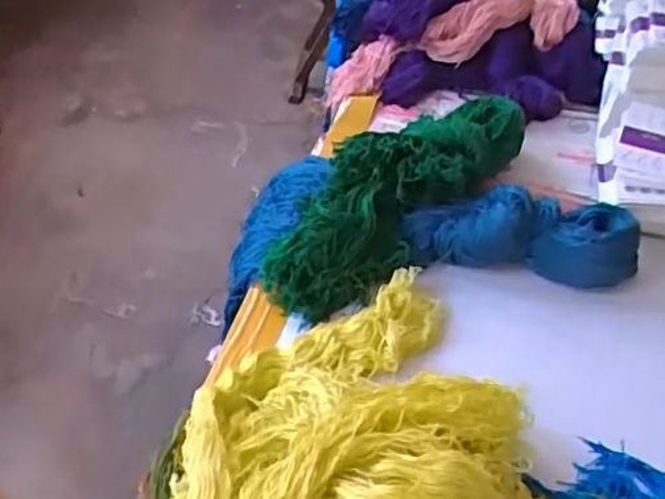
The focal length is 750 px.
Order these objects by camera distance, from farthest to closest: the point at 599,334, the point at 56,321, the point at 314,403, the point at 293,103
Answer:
the point at 293,103 → the point at 56,321 → the point at 599,334 → the point at 314,403

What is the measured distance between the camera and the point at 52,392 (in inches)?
55.14

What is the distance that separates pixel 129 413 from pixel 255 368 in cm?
80.4

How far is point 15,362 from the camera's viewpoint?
149.0 cm

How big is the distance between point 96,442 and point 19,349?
350mm

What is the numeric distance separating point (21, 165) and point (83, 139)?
17.0cm

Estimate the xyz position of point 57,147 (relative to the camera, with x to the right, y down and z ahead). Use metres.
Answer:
(-0.710, -0.264, 1.917)

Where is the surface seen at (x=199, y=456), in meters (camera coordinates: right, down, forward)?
(-0.086, 0.134, 0.484)

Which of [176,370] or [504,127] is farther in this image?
[176,370]

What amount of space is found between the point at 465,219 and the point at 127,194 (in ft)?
3.944

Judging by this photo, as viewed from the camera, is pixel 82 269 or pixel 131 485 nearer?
pixel 131 485

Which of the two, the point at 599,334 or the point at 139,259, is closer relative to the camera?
the point at 599,334

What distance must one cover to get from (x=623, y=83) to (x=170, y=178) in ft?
4.485

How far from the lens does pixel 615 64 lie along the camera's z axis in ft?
2.781

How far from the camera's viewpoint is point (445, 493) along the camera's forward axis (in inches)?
18.19

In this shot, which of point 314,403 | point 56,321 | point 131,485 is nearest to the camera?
point 314,403

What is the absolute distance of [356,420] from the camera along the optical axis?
50.2 cm

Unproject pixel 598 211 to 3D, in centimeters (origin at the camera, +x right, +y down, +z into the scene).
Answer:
(26.2, -3.7, 74.2)

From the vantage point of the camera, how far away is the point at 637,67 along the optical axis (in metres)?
0.789

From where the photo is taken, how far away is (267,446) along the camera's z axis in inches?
20.16

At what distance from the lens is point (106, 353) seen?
58.66 inches

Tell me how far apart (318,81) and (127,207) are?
0.733 metres

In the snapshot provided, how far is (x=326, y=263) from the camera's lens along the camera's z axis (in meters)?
0.690
